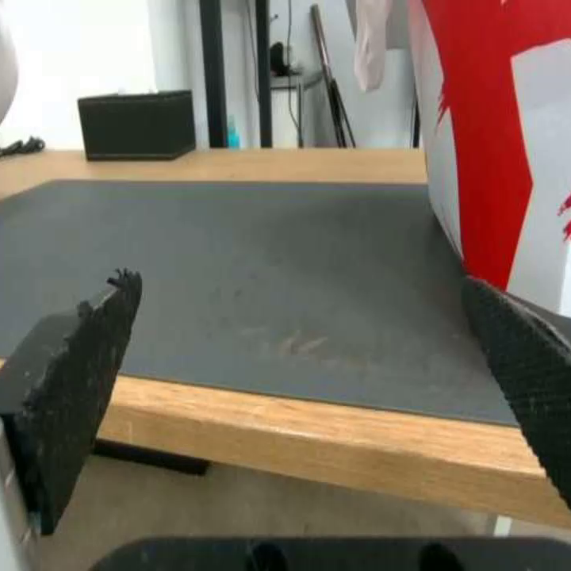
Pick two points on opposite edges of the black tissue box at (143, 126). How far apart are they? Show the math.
Real span ~ 22.5 cm
Edges: (83, 130), (193, 124)
Apparent span = sqrt((193 - 83)**2 + (130 - 124)**2) = 110 px
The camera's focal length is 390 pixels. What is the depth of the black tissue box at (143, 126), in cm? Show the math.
Distance = focal length * real span / apparent span = 390 * 22.5 / 110 = 79.8 cm
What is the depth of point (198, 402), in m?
0.230
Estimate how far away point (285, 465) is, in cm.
22.1
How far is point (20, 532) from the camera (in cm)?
6.6
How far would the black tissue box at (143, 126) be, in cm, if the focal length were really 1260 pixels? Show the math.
Distance = focal length * real span / apparent span = 1260 * 22.5 / 110 = 257.7 cm
